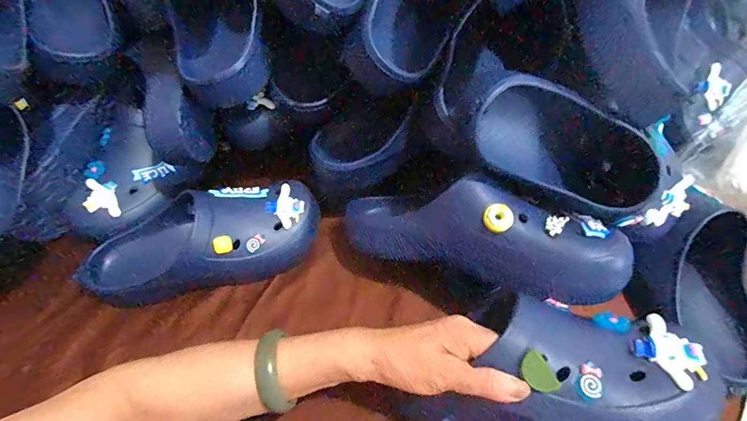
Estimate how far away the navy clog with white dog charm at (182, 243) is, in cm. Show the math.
Endpoints: (76, 270), (320, 217)
True span ≈ 28.7 cm
Apparent span = sqrt((320 - 76)^2 + (270 - 217)^2) = 250 px
Focal length ≈ 390 px
Depth = focal length * true span / apparent span = 390 * 28.7 / 250 = 44.8 cm
